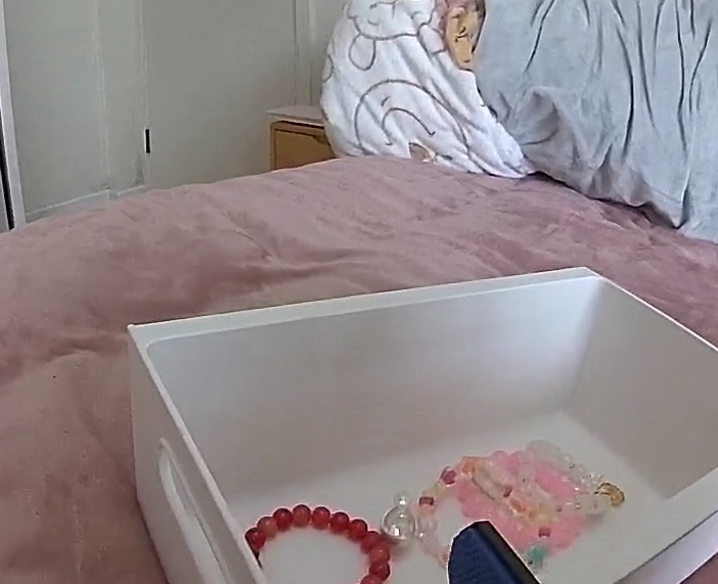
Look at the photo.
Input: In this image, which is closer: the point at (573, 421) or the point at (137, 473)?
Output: the point at (137, 473)
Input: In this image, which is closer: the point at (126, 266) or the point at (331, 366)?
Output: the point at (331, 366)
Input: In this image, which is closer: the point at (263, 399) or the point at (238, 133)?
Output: the point at (263, 399)
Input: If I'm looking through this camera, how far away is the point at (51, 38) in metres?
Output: 2.020 m
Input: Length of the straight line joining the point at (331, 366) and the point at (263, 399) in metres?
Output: 0.036 m
